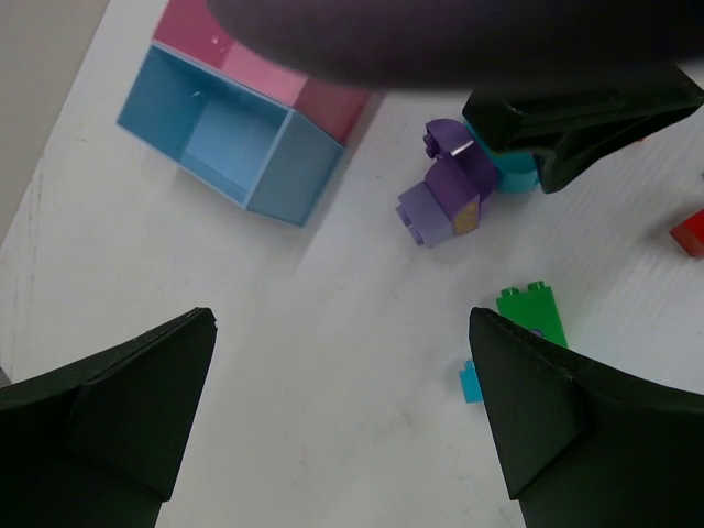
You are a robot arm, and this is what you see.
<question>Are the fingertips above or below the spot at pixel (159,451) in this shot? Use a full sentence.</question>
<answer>The fingertips appear above the spot at pixel (159,451) in the shot.</answer>
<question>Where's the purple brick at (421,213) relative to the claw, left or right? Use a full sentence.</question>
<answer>In the photo, the purple brick at (421,213) is found to the right of the gripper.</answer>
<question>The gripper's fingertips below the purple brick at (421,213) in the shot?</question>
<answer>Yes.</answer>
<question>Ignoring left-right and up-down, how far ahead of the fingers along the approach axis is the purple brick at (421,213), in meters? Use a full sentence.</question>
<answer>Only counting the approach direction, the purple brick at (421,213) is forward of the fingertip plane by 0.108m.</answer>
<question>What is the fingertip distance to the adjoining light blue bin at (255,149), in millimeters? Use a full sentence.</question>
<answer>From the fingertips, the distance to the adjoining light blue bin at (255,149) comes to 271mm.</answer>
